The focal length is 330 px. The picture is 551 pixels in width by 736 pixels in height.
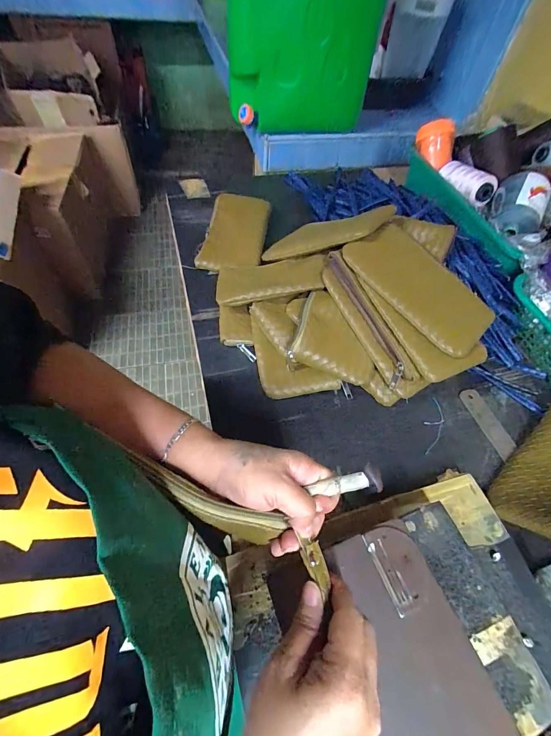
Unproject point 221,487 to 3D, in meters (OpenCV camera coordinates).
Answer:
(-0.039, 0.087, 0.241)

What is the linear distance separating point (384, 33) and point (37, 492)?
4.112 ft

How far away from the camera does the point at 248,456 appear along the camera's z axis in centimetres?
24.2

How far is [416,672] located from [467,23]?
1.254 metres

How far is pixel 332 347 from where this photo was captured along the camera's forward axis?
44.3 centimetres

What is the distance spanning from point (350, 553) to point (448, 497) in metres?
0.154

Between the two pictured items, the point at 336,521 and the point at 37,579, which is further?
the point at 336,521

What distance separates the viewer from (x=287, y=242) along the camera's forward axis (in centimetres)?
56.2

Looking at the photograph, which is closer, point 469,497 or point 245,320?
point 469,497

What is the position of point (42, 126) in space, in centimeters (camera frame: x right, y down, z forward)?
(-113.0, -116.8, 159.0)

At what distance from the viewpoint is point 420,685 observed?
0.245 m

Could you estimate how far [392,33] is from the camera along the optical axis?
2.757 feet

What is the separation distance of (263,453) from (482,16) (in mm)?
1153

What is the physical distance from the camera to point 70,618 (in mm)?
132

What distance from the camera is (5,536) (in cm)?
12.2

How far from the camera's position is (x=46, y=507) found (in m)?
0.132

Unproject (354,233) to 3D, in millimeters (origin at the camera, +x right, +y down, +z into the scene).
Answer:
(106, -182, 443)

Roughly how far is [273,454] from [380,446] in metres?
0.229

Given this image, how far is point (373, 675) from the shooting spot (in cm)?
18.8

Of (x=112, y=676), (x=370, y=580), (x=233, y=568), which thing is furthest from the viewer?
(x=233, y=568)

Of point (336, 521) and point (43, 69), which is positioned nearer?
point (336, 521)

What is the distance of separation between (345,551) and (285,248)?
17.35 inches

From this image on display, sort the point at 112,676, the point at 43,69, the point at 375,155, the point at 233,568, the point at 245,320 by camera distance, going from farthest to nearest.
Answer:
the point at 43,69
the point at 375,155
the point at 245,320
the point at 233,568
the point at 112,676
